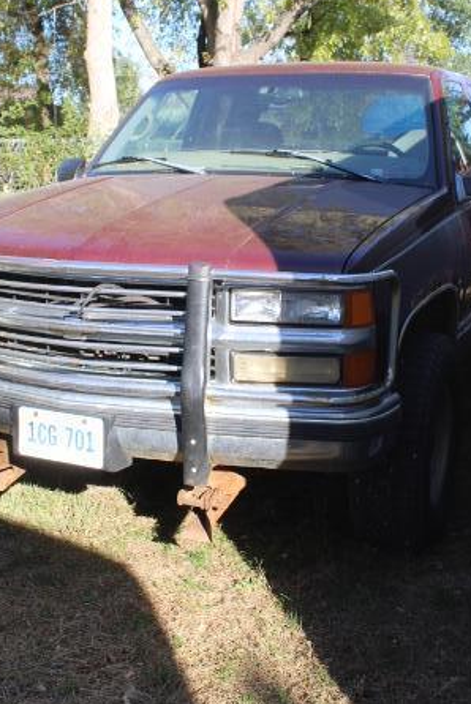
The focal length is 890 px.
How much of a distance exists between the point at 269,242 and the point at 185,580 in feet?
4.40

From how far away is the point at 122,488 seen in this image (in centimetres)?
421

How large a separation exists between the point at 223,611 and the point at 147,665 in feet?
1.29

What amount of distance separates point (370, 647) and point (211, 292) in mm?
1286

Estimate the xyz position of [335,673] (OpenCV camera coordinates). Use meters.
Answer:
(0.32, 1.01, 2.92)

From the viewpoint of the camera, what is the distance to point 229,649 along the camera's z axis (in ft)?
9.96

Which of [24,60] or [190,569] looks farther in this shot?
[24,60]

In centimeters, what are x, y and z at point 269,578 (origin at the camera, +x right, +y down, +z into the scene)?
(13, 85, 345)

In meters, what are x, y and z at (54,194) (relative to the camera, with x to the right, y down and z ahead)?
(-0.80, -0.69, 3.86)

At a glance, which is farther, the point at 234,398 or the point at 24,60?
the point at 24,60

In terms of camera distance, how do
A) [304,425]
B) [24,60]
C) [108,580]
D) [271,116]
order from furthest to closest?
[24,60], [271,116], [108,580], [304,425]

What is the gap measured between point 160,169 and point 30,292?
4.06 feet

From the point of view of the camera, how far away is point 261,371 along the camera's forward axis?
2.94 metres

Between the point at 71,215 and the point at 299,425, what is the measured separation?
1.26m

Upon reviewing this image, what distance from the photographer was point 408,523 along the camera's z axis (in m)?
3.33

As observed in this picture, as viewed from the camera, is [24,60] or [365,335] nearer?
[365,335]

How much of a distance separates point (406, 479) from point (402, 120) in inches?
69.2

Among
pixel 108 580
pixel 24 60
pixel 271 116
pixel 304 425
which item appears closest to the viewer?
pixel 304 425

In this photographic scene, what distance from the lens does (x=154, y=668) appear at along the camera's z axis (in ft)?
9.60

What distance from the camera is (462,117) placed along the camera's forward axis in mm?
4688

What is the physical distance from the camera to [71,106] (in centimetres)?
1309

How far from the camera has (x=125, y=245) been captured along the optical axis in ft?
9.90

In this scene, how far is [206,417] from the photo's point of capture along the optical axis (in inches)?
115
